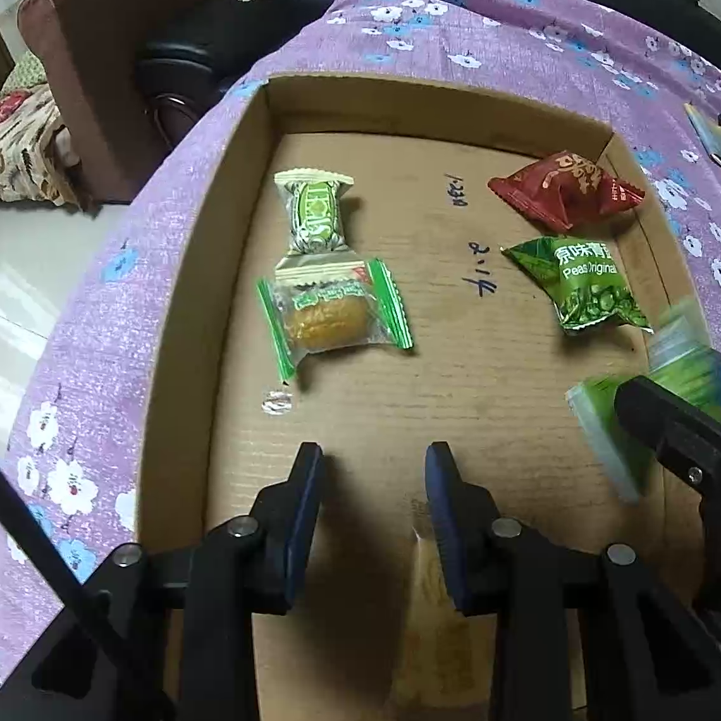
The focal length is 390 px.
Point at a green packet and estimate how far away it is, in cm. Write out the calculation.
Pixel: (335, 301)
Edges: (269, 327), (398, 291)
Apparent size = sqrt((398 - 269)^2 + (327 - 291)^2) = 134 px
True size: about 4.9 cm
Distance = focal length * true size / apparent size = 390 * 4.9 / 134 = 14.3 cm
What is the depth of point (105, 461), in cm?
12.3
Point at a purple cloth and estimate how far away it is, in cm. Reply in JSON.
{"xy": [627, 84], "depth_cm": 26.5}
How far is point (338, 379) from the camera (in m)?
0.140
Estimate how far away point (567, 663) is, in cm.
4.1
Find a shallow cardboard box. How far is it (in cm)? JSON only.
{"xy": [489, 370], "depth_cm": 14.4}
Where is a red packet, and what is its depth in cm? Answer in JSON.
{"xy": [563, 190], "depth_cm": 14.8}
